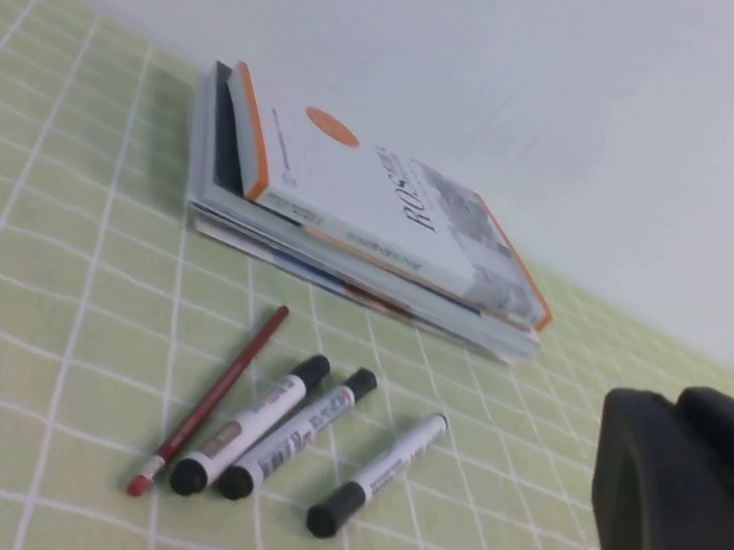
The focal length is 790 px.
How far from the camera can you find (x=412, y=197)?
2.036 feet

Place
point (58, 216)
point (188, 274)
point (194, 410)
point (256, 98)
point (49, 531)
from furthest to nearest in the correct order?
1. point (256, 98)
2. point (188, 274)
3. point (58, 216)
4. point (194, 410)
5. point (49, 531)

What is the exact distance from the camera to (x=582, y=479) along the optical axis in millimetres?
561

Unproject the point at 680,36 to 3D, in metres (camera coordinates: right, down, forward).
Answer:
(0.302, -0.231, 0.775)

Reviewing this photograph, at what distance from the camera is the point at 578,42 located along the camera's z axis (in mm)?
765

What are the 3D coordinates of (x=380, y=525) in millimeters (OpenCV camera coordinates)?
(7, 125, 394)

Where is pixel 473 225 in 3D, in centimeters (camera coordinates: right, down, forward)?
(8.9, -4.1, 66.0)

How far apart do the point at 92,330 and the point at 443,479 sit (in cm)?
21.3

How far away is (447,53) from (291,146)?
0.890 ft

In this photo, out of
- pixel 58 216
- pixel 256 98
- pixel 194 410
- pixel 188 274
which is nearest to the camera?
pixel 194 410

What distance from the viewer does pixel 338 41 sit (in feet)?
2.411

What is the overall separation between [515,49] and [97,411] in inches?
22.17

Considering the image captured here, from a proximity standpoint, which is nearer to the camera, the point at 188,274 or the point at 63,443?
the point at 63,443

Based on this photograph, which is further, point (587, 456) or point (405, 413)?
point (587, 456)

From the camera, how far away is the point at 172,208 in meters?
0.509

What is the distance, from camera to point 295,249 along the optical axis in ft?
1.721

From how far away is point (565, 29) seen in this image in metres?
0.756

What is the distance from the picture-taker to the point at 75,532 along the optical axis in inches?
11.44

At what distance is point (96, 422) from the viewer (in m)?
0.335

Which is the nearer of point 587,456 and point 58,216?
point 58,216

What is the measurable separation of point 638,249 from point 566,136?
18.4 centimetres

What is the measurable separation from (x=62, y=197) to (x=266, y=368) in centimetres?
15.0

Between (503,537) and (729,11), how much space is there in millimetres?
577
